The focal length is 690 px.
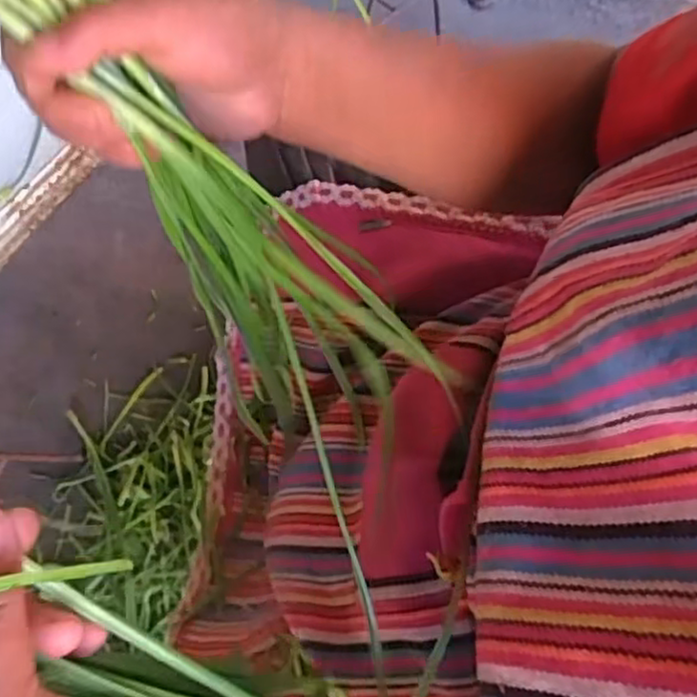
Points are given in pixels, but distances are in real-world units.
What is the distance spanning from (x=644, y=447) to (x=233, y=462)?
1.337 feet

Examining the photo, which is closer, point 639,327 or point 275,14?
point 639,327

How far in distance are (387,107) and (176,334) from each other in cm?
69.7

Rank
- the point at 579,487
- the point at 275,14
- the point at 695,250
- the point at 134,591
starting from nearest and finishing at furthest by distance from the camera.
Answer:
the point at 695,250 < the point at 579,487 < the point at 275,14 < the point at 134,591

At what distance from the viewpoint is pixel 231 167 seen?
28.5cm

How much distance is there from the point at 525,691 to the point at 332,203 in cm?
35.5

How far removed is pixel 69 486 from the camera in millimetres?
818

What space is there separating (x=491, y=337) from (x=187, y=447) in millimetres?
561

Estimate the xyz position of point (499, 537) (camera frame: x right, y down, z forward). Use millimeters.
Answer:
(52, 65, 255)

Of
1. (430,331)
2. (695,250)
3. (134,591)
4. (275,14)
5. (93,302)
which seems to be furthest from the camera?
(93,302)

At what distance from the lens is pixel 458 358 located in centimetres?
38.8

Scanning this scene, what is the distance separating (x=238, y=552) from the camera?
54.3cm

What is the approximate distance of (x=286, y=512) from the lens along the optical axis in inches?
17.39

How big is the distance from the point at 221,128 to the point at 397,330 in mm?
120

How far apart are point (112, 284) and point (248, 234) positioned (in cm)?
69.6

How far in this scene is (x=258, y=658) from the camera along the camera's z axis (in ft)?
1.358

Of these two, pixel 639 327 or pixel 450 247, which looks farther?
pixel 450 247

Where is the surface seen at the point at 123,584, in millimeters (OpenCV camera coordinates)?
(-255, 260, 779)

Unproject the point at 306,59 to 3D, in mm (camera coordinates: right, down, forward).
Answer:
(-19, -126, 288)

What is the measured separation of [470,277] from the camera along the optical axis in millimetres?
465

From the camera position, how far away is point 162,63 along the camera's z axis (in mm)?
254

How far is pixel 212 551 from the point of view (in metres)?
0.548
